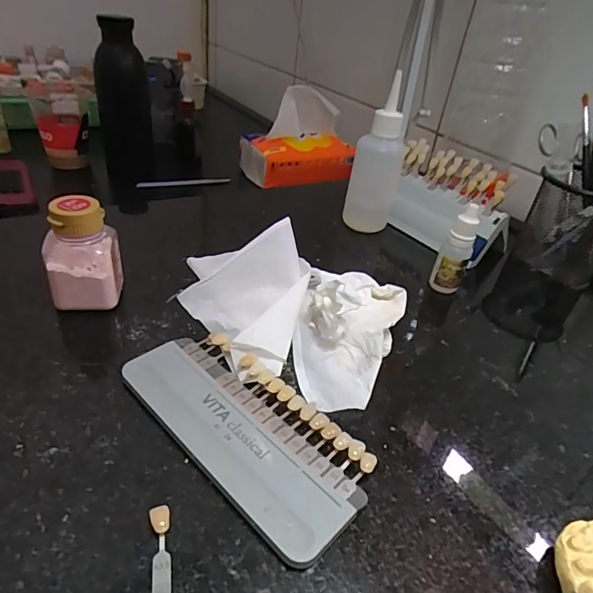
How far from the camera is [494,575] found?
193mm

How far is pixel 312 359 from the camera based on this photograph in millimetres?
284

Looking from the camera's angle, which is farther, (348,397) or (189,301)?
(189,301)

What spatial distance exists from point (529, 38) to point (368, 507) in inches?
18.33

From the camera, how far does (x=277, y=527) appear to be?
19.3 centimetres

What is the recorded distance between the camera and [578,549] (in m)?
0.189

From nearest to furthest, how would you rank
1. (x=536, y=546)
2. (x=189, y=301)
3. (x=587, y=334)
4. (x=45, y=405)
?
(x=536, y=546) < (x=45, y=405) < (x=189, y=301) < (x=587, y=334)

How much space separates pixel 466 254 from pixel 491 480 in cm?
18.6

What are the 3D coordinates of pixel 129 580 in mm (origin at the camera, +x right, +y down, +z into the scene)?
(-66, 113, 175)

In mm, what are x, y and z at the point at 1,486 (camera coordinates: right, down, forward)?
(-134, 86, 200)

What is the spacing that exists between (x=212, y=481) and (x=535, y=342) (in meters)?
0.414

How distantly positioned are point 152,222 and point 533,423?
0.662 m

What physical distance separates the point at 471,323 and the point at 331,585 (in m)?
0.443

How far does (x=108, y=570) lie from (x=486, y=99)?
52.2 centimetres

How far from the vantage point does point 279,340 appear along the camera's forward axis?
281mm

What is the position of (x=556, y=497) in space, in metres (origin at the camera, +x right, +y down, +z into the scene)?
(0.134, 0.104, 0.227)

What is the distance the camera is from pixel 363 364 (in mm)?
279

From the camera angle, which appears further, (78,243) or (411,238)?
(411,238)

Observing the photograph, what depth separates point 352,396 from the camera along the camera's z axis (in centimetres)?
26.1

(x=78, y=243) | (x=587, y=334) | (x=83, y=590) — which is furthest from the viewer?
(x=587, y=334)

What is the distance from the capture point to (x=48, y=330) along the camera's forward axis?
28.5 centimetres

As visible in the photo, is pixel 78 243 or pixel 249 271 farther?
pixel 249 271

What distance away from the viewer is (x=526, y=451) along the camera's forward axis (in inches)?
9.82
